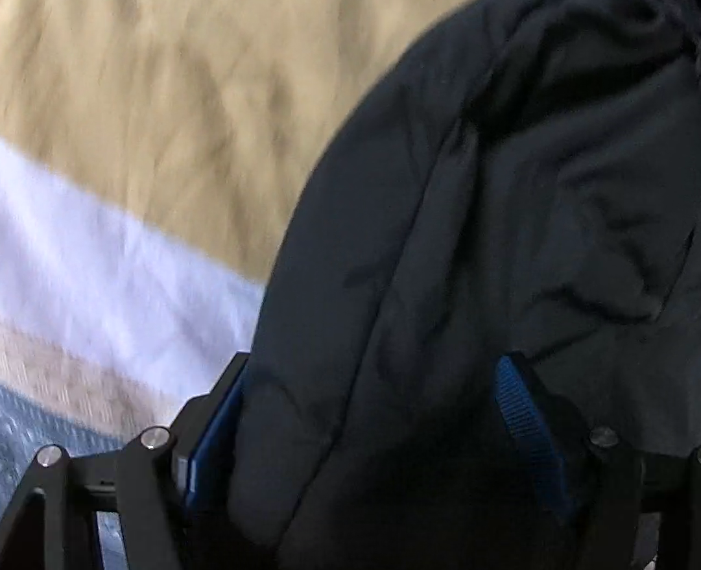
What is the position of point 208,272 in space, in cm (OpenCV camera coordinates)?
(-4.7, -0.4, 12.5)

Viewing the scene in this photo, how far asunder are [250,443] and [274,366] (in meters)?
0.02

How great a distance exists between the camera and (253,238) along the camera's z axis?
12.8 cm

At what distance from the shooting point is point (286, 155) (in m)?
0.12

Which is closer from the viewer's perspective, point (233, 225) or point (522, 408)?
point (522, 408)

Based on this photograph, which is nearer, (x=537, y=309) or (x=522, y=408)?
(x=522, y=408)

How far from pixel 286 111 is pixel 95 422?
0.13 meters

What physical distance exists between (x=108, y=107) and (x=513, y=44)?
0.14 metres

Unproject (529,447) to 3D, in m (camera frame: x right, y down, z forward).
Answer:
(0.041, 0.039, 0.081)

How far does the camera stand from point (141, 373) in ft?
0.41

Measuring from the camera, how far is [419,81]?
0.11 m

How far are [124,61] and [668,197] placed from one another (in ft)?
0.73

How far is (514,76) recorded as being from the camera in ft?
0.39

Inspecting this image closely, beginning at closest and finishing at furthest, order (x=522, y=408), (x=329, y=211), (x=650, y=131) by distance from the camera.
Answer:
(x=522, y=408) < (x=329, y=211) < (x=650, y=131)

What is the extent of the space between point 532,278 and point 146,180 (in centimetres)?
13.8

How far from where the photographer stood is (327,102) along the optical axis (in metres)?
0.12

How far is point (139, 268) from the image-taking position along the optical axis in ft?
0.38

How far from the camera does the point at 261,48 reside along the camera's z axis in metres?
0.11

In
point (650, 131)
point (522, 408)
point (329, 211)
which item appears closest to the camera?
point (522, 408)

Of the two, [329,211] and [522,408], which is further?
[329,211]

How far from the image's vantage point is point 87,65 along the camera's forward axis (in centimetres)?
9.3

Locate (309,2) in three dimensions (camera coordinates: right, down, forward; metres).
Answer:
(-0.016, -0.098, 0.113)

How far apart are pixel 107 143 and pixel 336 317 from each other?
0.293 feet
